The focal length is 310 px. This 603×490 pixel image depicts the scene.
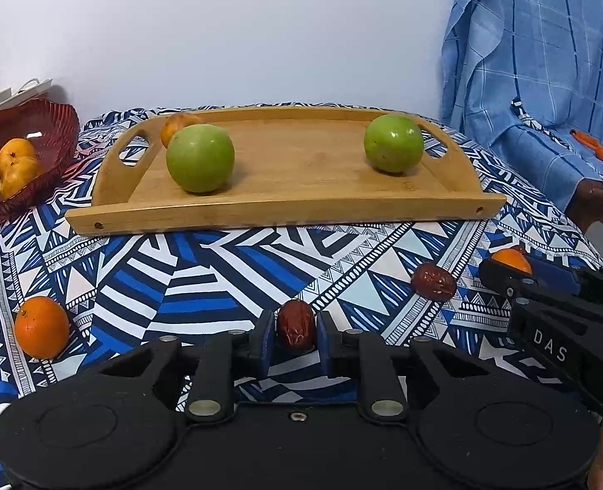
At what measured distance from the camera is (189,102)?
0.61 meters

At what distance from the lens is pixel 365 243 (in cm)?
22.8

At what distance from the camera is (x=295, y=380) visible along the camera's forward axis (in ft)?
0.49

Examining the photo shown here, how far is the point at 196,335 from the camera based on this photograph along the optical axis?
0.17 meters

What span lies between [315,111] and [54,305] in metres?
0.40

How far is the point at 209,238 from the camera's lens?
223 mm

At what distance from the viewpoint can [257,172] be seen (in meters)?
0.29

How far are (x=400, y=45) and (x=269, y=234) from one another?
635 millimetres

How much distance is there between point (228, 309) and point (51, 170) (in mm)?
296

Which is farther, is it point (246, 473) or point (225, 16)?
point (225, 16)

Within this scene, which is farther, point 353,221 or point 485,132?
point 485,132

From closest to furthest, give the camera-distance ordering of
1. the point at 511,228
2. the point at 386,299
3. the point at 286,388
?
the point at 286,388
the point at 386,299
the point at 511,228

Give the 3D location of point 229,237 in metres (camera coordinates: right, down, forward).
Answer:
(-0.053, -0.005, 0.225)

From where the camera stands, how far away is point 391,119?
0.27 metres

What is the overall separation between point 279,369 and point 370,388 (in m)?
0.10

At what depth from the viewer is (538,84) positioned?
50.9cm

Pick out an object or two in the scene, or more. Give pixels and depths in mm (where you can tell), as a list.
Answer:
- small orange (177, 122)
- red bowl (56, 124): 325 mm
- dark red date (296, 329): 139 mm
- loose orange (42, 327): 129 mm
- wooden tray (283, 213): 226 mm

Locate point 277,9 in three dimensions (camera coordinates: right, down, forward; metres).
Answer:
(-0.047, -0.489, 0.509)
